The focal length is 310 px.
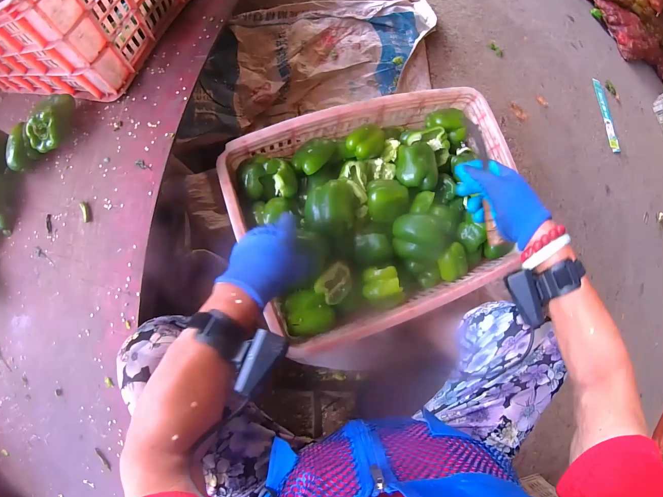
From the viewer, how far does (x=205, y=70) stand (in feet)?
2.255

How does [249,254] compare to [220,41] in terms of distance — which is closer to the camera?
[249,254]

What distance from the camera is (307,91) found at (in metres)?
0.751

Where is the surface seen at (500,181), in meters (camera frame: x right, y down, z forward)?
(0.205, -0.084, 0.336)

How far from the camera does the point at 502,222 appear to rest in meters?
0.338

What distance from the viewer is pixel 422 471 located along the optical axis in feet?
0.654

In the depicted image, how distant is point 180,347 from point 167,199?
46.6 cm

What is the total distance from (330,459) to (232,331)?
0.152 m

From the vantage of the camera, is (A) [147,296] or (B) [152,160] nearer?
(B) [152,160]

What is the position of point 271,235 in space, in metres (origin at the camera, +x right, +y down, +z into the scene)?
(-0.070, -0.016, 0.366)

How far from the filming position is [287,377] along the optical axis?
2.351ft

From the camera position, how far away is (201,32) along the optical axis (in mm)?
386

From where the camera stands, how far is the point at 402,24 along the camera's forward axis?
79.4 centimetres

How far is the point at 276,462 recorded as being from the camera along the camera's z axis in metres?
0.275

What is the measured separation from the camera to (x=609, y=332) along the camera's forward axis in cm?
22.3

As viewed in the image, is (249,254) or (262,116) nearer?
(249,254)

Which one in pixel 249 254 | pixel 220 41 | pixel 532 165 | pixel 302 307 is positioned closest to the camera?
pixel 249 254

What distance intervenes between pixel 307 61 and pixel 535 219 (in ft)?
2.381

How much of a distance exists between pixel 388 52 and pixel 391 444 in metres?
0.937

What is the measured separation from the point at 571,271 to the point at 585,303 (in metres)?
0.040

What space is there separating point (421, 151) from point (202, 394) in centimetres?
49.7

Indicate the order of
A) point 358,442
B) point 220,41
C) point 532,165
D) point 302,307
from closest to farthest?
point 358,442
point 302,307
point 220,41
point 532,165

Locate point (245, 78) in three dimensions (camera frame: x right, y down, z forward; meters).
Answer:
(-0.230, -0.447, 0.714)
